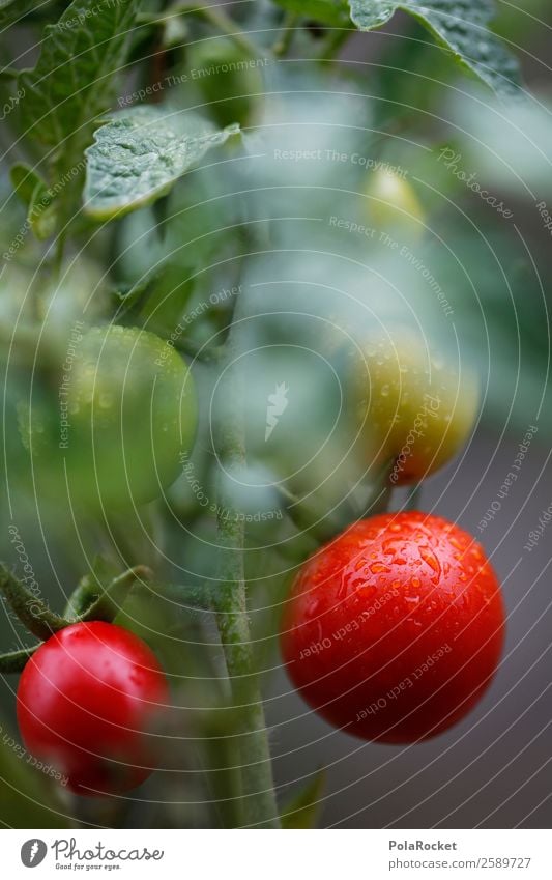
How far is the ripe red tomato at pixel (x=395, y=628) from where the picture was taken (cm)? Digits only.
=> 23.1
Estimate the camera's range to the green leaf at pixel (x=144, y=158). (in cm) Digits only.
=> 21.6
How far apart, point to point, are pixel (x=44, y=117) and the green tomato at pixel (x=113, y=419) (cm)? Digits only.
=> 6.0
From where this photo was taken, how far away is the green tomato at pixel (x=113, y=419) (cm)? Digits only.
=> 22.9
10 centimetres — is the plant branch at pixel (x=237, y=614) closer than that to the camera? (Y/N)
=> N
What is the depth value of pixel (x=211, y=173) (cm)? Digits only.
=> 25.6
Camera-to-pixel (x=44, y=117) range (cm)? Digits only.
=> 24.4
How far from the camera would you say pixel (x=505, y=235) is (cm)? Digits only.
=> 27.4
